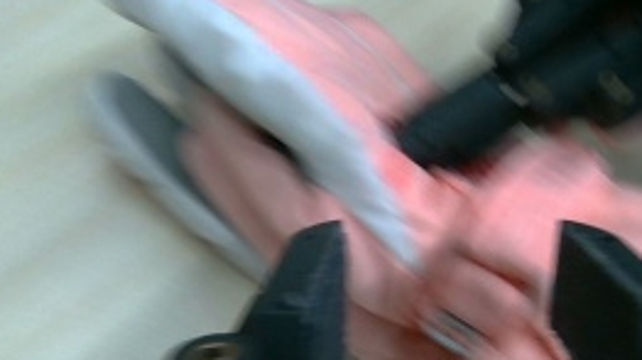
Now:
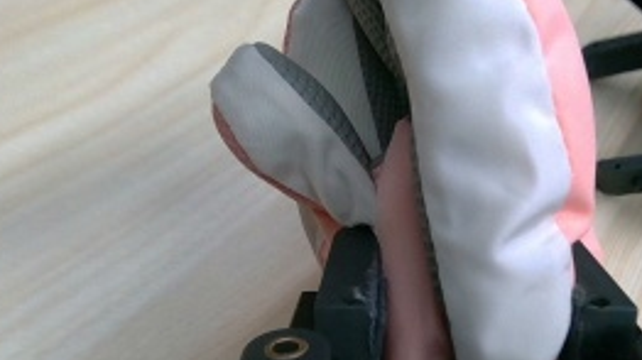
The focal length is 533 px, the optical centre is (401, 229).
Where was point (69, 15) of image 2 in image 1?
out of view
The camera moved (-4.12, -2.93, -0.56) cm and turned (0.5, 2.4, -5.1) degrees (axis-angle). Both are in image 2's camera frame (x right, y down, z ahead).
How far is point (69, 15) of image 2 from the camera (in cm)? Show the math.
Same point in image 1: out of view, so can't triangulate
Depth by eye: about 21.2 cm
